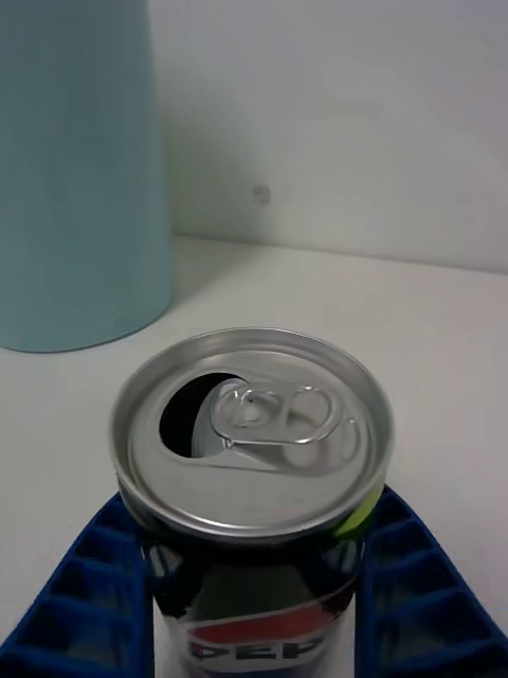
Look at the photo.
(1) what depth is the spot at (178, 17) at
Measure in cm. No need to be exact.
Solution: Around 32 centimetres.
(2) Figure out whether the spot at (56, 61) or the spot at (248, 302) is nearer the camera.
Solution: The spot at (56, 61).
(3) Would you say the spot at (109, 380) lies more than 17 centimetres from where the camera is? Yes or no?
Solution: Yes.
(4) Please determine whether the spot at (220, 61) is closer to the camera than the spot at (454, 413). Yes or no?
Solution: No.
